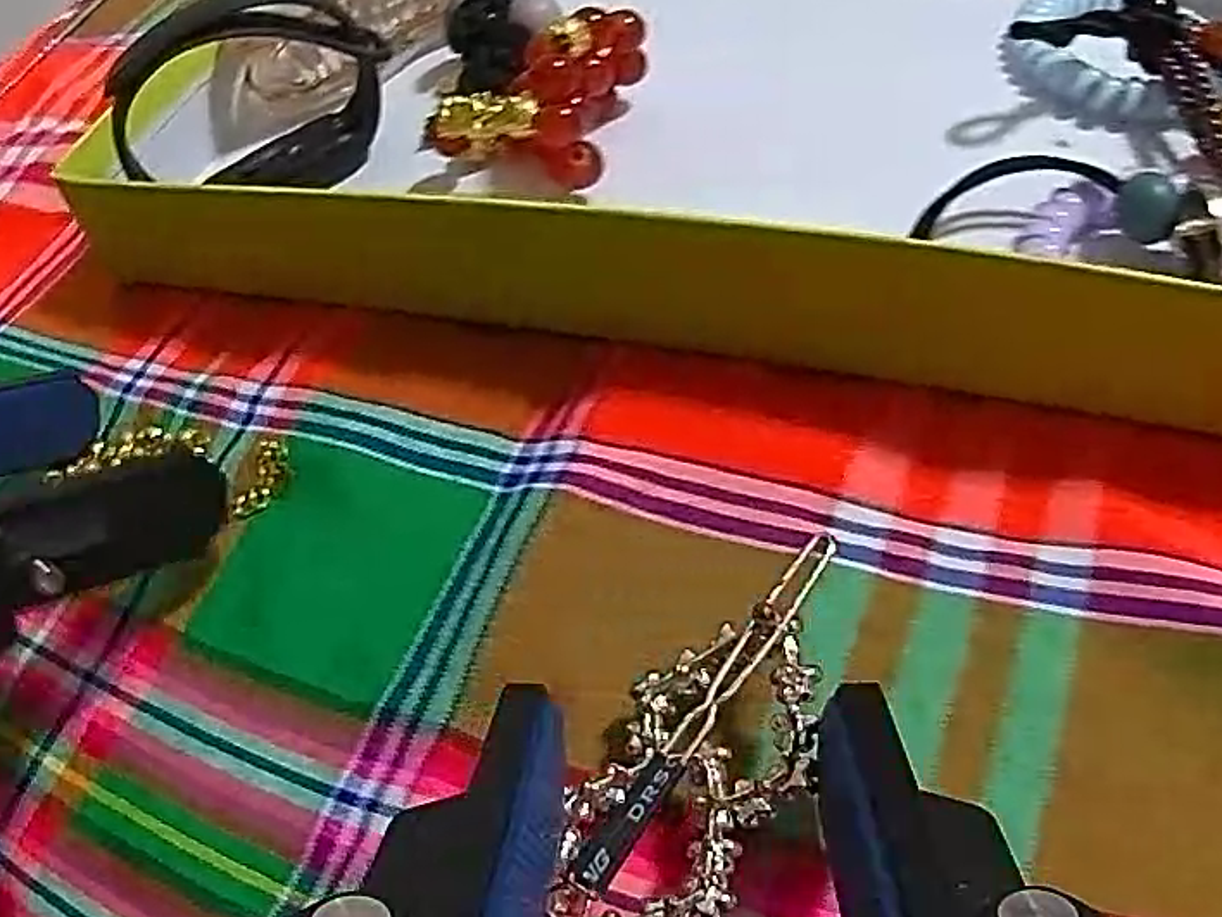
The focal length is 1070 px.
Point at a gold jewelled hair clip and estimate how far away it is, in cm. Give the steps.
Position in the image: (708, 762)
Edge pixels: (625, 713), (775, 811)
Size in pixels = √((775 - 625)² + (811 - 713)²) = 179 px
Actual size ≈ 2.4 cm
Depth = focal length · actual size / size in pixels = 1070 · 2.4 / 179 = 14.3 cm
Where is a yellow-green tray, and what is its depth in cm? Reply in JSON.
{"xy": [743, 296], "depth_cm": 16.6}
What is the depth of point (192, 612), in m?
0.169
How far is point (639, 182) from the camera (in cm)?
21.7
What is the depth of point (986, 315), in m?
0.153
